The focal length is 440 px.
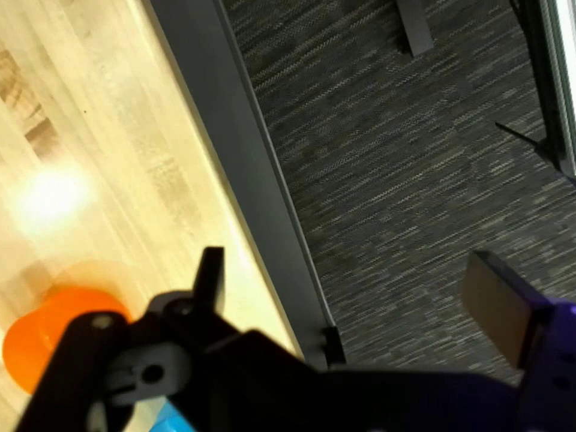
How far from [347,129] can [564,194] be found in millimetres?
820

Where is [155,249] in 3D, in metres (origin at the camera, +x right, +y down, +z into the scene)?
(-0.121, 0.031, 0.396)

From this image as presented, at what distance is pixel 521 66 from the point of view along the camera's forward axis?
141.2 centimetres

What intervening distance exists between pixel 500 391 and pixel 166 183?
1.055ft

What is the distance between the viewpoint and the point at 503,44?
138.2 centimetres

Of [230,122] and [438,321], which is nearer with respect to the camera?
[230,122]

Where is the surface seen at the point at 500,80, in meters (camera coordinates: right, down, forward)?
(0.670, -0.431, 1.429)

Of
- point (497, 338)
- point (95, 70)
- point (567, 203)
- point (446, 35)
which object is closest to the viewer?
point (497, 338)

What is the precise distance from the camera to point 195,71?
50.39 inches

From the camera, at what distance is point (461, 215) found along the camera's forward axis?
1649mm

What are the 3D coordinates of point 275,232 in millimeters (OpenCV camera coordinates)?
(-46, 57, 1534)

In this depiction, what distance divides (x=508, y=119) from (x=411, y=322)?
2.857 ft

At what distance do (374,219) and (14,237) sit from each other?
4.539 ft

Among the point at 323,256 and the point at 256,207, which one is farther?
the point at 323,256

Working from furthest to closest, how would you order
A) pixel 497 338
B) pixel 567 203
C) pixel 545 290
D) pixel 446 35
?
pixel 545 290 → pixel 567 203 → pixel 446 35 → pixel 497 338

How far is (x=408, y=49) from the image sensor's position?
4.523ft

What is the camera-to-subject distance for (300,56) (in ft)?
4.520

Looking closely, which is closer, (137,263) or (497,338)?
(497,338)

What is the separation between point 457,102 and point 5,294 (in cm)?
140.4

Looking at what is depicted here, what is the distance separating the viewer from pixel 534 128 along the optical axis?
59.16 inches

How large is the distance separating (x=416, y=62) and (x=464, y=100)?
0.208 meters

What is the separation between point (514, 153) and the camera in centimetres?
154.2

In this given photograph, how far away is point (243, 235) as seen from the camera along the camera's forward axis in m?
0.401
